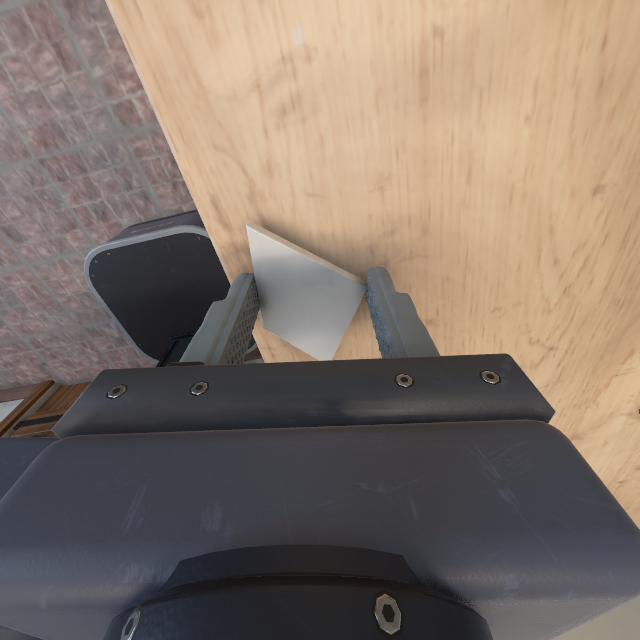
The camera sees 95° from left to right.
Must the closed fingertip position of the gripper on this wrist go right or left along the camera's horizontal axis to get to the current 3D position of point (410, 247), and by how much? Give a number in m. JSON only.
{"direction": "right", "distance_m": 0.058}

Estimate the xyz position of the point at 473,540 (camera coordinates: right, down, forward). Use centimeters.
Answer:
(2.3, 3.3, 4.4)

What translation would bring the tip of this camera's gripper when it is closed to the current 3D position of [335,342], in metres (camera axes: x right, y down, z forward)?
(0.014, 0.033, 0.016)

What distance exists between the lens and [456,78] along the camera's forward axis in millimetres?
129

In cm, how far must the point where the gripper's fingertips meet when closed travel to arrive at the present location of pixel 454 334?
11.6

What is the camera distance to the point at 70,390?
1440 mm

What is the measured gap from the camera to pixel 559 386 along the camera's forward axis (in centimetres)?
24.3

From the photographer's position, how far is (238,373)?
0.076 metres

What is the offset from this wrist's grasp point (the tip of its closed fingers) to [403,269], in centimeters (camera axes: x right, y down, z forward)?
(5.6, -1.2, 1.9)

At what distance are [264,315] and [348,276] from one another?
0.052 meters

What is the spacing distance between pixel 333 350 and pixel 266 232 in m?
0.081

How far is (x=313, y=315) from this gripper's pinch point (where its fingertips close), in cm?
1.7

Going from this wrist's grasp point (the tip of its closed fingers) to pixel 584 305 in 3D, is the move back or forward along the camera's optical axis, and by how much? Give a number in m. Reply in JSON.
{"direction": "forward", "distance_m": 0.035}

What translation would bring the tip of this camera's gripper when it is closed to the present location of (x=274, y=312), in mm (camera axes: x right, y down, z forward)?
(-21, 15, 3)

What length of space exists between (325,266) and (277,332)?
0.051 m

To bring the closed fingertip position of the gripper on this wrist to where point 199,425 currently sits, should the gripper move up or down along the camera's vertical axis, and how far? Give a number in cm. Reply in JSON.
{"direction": "down", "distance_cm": 4.2}

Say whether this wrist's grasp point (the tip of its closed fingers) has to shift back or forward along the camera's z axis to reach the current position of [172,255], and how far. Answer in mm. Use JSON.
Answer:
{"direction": "forward", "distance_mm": 675}

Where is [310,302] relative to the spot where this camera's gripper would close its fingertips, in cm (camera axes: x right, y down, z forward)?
(-0.1, 0.9, -0.1)

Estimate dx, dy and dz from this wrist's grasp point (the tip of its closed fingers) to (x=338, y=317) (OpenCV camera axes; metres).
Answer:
(0.015, 0.018, 0.005)

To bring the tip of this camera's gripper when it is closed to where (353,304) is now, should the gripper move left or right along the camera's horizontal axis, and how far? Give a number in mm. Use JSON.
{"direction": "right", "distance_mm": 23}
